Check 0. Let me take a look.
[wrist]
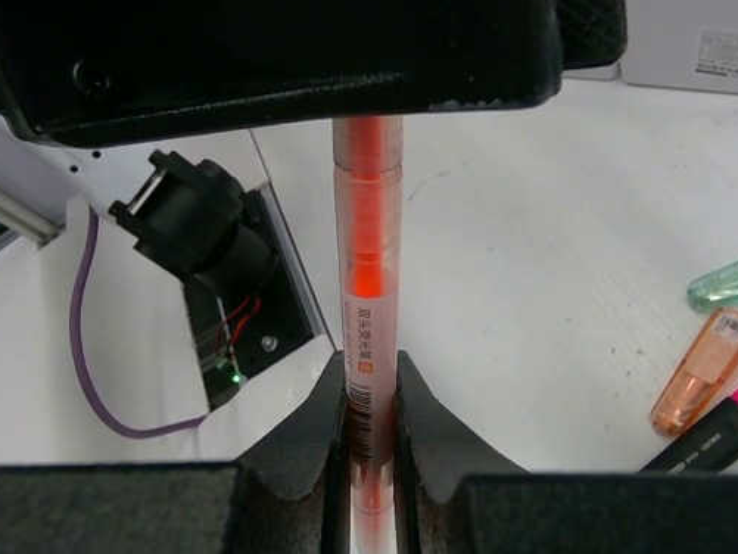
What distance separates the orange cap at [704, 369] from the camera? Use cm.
33.0 cm
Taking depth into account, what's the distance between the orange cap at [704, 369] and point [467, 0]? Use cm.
34.0 cm
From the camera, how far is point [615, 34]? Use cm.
6.0 cm
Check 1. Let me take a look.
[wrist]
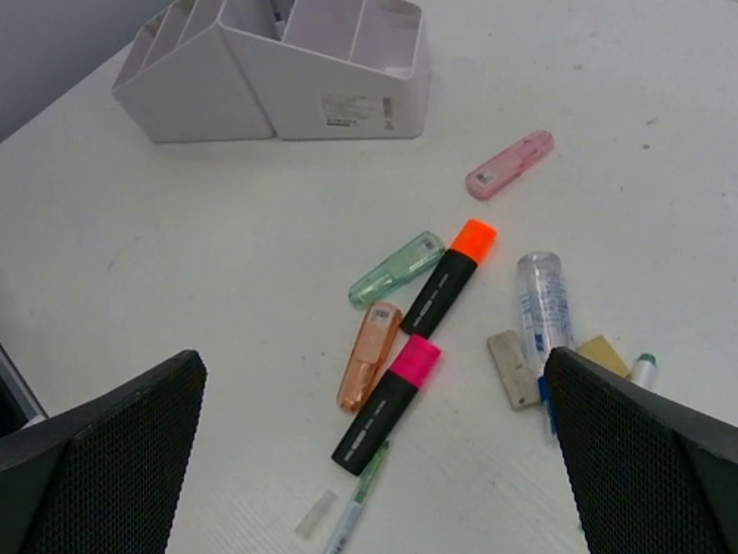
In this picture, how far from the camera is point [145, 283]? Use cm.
51.4 cm
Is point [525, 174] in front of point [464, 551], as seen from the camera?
No
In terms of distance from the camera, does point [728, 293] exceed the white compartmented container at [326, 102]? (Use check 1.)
No
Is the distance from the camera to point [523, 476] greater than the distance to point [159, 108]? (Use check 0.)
No
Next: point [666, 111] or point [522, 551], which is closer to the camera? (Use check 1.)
Point [522, 551]
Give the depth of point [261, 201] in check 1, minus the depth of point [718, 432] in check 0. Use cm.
22.3 cm
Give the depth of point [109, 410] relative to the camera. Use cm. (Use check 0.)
54.7 cm
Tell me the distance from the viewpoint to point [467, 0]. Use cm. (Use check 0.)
5.6 cm
